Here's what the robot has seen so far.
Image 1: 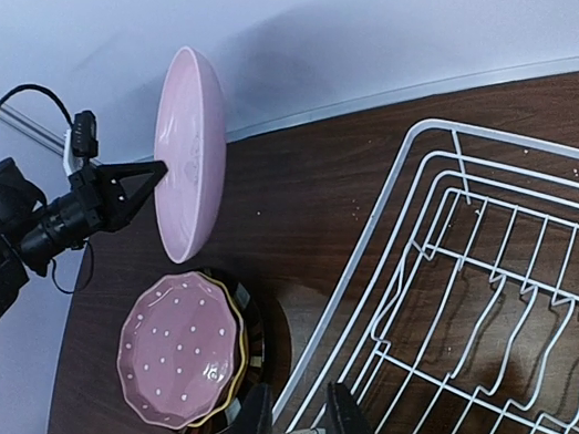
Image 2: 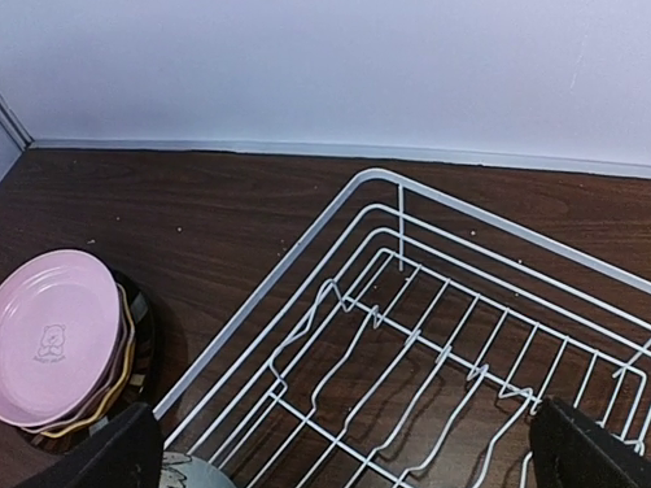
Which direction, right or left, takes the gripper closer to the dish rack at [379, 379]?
Right.
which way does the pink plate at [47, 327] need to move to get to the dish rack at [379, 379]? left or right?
Right.
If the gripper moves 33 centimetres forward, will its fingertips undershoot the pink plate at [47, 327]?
No.
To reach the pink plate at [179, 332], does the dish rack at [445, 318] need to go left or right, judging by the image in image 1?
Left.
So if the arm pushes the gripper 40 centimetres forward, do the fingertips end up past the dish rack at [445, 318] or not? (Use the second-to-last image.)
Yes.
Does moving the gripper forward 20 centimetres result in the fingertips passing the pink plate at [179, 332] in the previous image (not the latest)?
No.
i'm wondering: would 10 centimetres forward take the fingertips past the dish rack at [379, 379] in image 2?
No.
